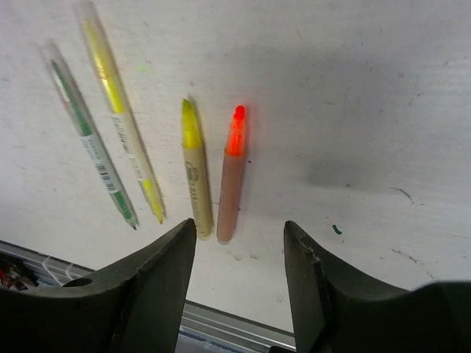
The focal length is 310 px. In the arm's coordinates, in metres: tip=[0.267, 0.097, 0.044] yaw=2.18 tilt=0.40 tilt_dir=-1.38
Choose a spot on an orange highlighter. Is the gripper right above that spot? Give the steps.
Orange highlighter: at (233, 168)
Going straight down, the gripper lands at: (264, 181)
Gap right in the picture ≈ -0.016 m
Gap up in the picture ≈ 0.011 m
Picture right, in the arm's axes = (cos(yaw), sin(yaw)) = (cos(2.18), sin(2.18)) = (-0.572, 0.820)
Picture up, in the arm's axes = (-sin(yaw), cos(yaw)) = (-0.820, -0.572)
Move = gap right · picture right + gap up · picture up = -0.016 · (-0.572, 0.820) + 0.011 · (-0.820, -0.572) = (0.000, -0.019) m
Goal = tip + move = (0.267, 0.097) + (0.000, -0.019) = (0.267, 0.078) m
Distance to move = √(0.000² + (-0.019)²) = 0.019 m
Lined up (within 0.02 m)? 0.019 < 0.02, so yes
